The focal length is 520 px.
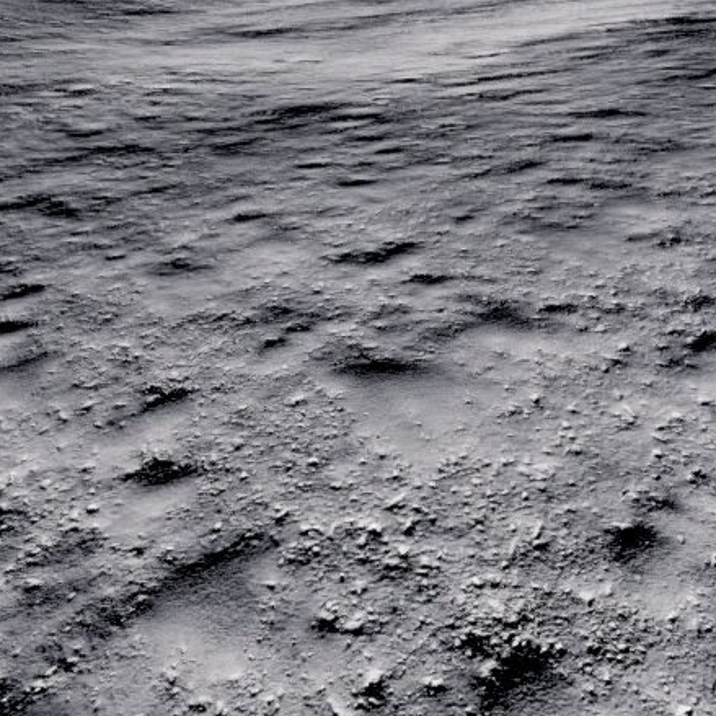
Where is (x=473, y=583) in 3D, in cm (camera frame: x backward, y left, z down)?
(-380, -82, 157)

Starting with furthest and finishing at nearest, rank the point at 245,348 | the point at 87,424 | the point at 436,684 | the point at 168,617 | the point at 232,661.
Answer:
the point at 245,348 > the point at 87,424 > the point at 168,617 > the point at 232,661 > the point at 436,684

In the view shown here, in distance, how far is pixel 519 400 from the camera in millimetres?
5132

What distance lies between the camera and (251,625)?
374cm

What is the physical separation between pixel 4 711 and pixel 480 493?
11.6 feet

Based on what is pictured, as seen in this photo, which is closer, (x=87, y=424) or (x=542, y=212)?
(x=87, y=424)

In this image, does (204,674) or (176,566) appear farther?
(176,566)

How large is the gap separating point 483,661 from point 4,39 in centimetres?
3976

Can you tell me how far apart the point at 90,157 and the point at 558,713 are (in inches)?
587

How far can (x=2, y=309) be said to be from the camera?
766 centimetres

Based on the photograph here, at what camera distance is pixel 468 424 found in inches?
195

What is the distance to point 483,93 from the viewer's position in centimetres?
1501

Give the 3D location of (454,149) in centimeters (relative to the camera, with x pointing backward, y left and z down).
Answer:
(-1127, -214, -466)

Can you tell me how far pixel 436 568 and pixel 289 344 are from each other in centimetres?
318

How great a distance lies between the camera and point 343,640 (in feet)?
11.8

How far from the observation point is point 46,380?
618 cm

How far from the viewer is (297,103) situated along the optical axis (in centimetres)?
1610

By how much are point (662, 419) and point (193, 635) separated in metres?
4.24

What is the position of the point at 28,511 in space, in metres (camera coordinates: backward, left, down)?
(-4.72, 2.89, 1.33)

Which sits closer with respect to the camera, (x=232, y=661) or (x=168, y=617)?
(x=232, y=661)

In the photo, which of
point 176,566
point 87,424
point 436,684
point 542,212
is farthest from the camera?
point 542,212

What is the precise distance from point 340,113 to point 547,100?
18.9ft

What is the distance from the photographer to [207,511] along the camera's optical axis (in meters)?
4.51
